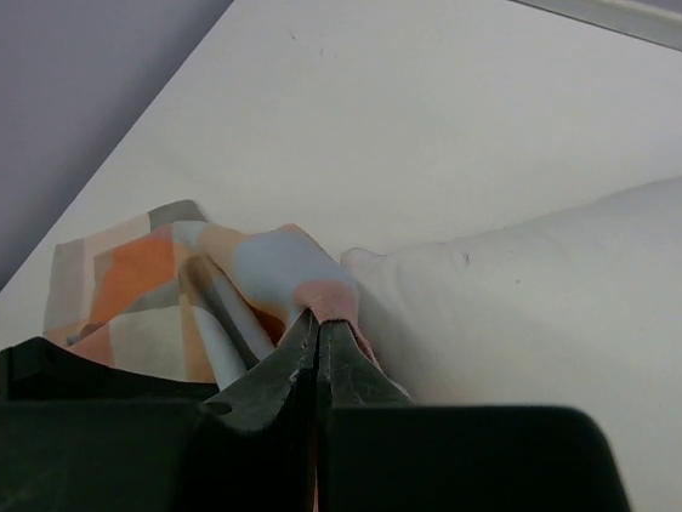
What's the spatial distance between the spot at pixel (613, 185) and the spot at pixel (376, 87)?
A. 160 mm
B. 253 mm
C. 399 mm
B
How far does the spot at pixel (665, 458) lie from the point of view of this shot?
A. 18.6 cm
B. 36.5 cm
A
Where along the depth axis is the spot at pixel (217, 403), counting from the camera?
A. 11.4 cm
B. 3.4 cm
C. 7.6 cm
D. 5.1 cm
C
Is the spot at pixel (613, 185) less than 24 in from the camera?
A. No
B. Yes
B
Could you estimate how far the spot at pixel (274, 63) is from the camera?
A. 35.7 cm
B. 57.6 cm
B
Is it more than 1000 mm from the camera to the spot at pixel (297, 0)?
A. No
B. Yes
A
